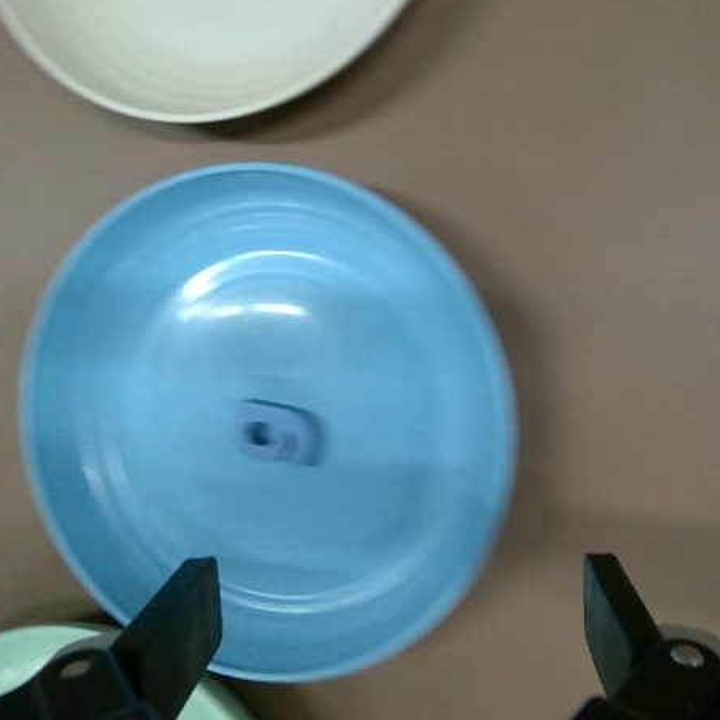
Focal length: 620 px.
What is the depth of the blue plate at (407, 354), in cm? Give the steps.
True size ≈ 19.9 cm
Opposite edges: (46, 300), (494, 539)
Size in pixels = √((494 − 46)² + (539 − 300)²) = 508 px
Distance from the camera = focal length × true size ÷ size in pixels = 620 × 19.9 ÷ 508 = 24.3 cm
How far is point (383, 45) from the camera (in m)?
0.24
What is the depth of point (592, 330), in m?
0.23
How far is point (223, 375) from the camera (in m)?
0.26
